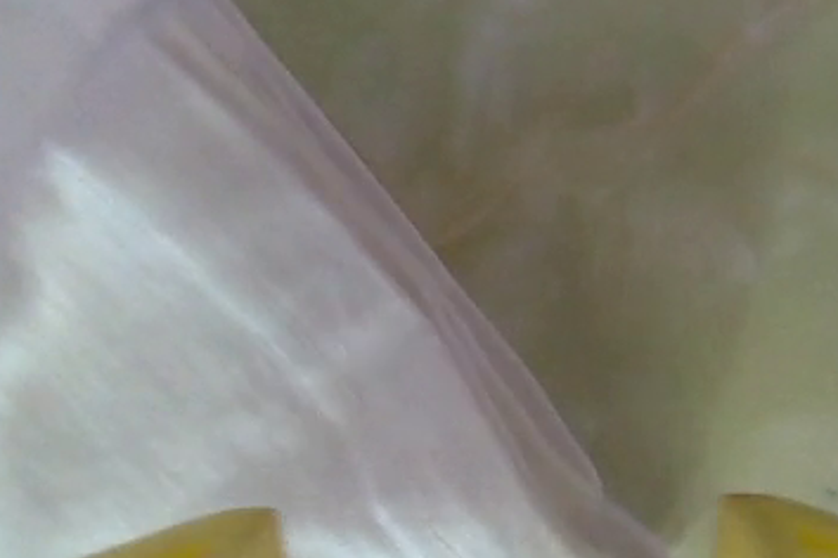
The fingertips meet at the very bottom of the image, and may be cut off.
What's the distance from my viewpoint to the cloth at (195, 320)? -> 14.8 cm
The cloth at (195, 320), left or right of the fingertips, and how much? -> left 4.8 cm
